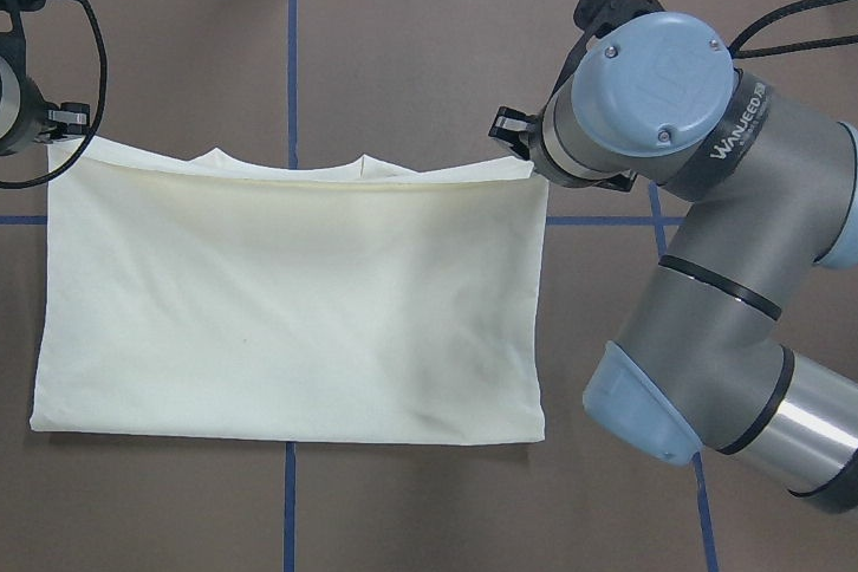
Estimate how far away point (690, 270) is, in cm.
48.4
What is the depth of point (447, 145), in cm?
93.5
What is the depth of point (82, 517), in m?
0.788
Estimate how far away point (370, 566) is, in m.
0.770
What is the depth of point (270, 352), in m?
0.829
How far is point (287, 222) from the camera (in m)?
0.851
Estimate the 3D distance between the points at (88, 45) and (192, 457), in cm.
51.4
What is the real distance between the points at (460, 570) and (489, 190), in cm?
36.5
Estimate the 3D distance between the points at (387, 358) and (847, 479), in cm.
42.7
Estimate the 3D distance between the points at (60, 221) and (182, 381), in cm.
19.9
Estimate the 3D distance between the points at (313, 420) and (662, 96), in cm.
45.6
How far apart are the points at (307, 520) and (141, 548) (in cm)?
15.8
